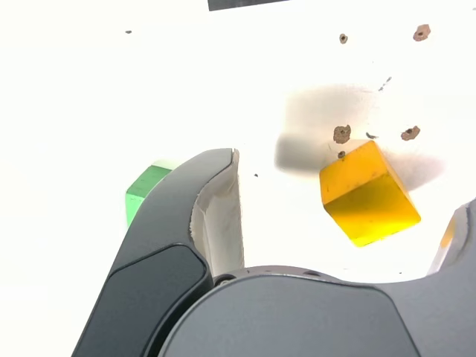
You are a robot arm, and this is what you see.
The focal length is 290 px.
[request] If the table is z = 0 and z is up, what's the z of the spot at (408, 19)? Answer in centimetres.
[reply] approximately 0.0 cm
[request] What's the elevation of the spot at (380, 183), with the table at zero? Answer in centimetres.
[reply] approximately 3.8 cm
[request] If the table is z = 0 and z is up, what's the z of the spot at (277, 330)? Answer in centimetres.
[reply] approximately 14.9 cm
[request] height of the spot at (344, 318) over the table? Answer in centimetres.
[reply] approximately 14.6 cm
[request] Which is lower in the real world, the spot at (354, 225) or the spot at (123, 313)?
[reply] the spot at (354, 225)
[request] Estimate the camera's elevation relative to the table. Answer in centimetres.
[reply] approximately 18.0 cm
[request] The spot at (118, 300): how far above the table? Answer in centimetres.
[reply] approximately 14.6 cm
